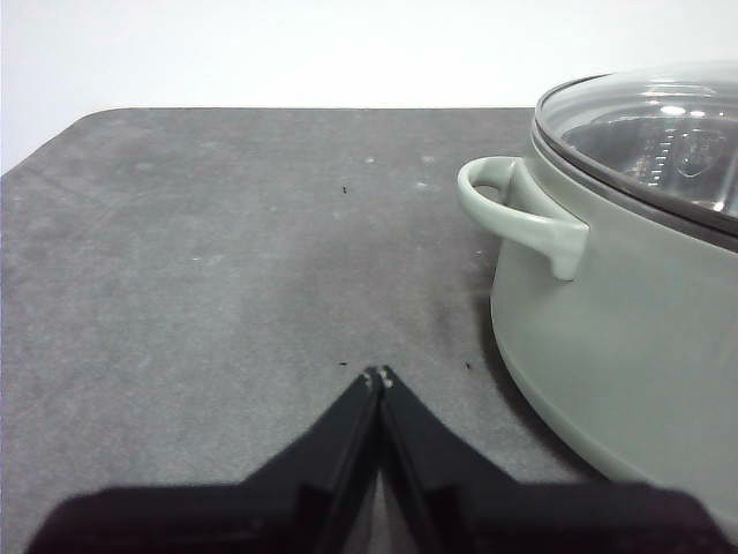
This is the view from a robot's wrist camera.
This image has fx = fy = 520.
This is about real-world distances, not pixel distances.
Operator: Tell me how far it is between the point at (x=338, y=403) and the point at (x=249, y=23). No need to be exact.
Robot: distance from the point at (x=338, y=403) to the point at (x=249, y=23) is roughly 686 millimeters
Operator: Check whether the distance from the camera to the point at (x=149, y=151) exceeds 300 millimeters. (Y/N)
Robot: Y
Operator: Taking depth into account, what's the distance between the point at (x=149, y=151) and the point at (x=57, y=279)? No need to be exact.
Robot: The segment joining the point at (x=149, y=151) and the point at (x=57, y=279) has a length of 256 millimeters.
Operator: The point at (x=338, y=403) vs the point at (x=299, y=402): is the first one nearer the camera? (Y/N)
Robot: Y
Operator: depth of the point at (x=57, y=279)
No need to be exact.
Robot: The camera sees the point at (x=57, y=279) at a depth of 371 millimeters.
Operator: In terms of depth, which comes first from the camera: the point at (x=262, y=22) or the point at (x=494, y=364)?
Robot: Of the point at (x=262, y=22) and the point at (x=494, y=364), the one in front from the camera's view is the point at (x=494, y=364).
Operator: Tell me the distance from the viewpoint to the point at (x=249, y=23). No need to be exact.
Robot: Looking through the camera, the point at (x=249, y=23) is about 676 millimeters away.
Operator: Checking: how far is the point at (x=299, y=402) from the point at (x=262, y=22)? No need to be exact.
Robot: Going straight from the point at (x=299, y=402) to the point at (x=262, y=22) covers 569 millimeters.
